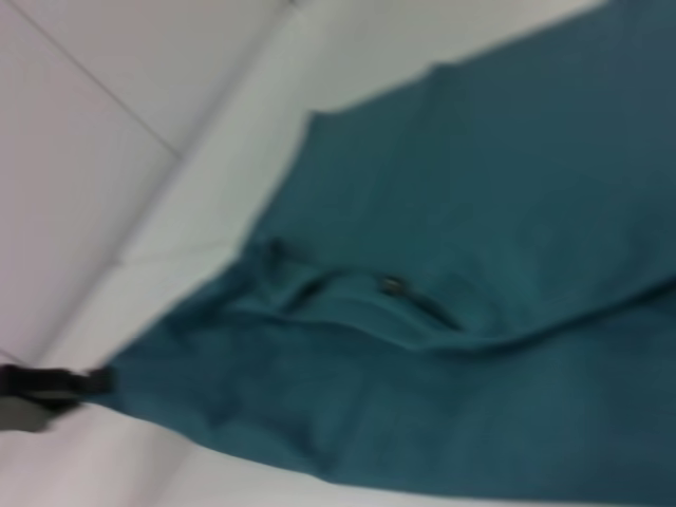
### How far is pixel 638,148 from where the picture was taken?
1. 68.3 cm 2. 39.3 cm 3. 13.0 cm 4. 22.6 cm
2. 39.3 cm

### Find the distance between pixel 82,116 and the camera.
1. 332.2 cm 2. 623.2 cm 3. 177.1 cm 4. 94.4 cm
4. 94.4 cm

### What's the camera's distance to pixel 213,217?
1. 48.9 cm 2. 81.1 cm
2. 81.1 cm

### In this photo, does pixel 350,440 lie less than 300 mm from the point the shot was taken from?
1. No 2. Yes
1. No

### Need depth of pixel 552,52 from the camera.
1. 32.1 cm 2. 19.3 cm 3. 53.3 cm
3. 53.3 cm

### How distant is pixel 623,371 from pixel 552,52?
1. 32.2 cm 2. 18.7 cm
1. 32.2 cm

